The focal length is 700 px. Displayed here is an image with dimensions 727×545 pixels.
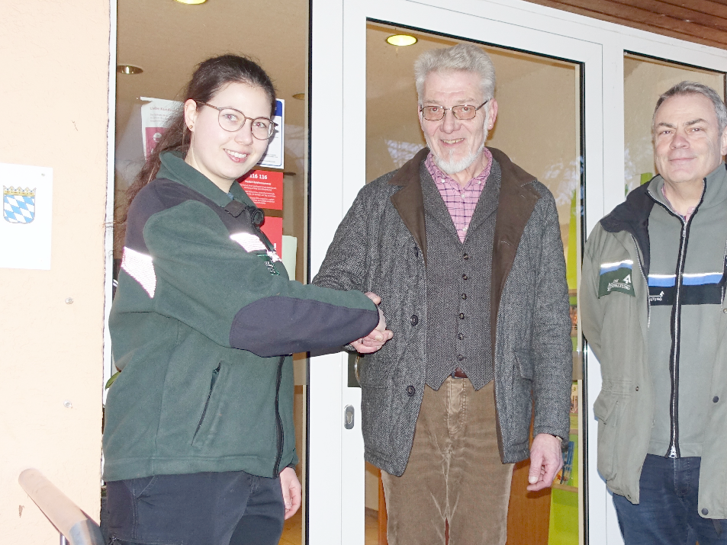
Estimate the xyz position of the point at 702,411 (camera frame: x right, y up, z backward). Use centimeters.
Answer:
(98, -40, -203)

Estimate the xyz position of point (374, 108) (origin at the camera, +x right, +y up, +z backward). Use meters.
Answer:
(0.04, 0.60, -2.54)

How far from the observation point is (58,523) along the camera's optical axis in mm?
1010

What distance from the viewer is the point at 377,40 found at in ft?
8.49

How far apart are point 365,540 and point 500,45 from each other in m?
1.97

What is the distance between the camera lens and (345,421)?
242 cm

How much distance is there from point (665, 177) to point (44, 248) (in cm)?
188

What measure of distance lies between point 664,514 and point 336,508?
3.41 ft

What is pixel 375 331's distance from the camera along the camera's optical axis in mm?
1740

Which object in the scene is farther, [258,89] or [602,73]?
[602,73]

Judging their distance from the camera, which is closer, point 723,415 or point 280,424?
point 280,424

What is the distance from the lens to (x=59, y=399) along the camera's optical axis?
1.94 metres

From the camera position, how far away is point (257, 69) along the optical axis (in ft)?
5.40

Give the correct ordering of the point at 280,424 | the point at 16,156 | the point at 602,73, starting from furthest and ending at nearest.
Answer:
the point at 602,73
the point at 16,156
the point at 280,424

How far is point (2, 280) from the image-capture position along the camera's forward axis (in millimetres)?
1894

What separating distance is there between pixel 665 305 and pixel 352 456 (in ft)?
3.73

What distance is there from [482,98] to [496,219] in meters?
0.37

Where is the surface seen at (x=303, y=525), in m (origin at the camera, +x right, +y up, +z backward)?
(-0.20, -0.85, -2.36)

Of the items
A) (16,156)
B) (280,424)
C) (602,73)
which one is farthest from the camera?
(602,73)

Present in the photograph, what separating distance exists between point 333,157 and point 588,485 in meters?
1.75

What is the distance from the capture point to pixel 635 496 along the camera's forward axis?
2052 mm

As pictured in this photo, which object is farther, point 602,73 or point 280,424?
point 602,73

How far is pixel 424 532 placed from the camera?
6.37 feet
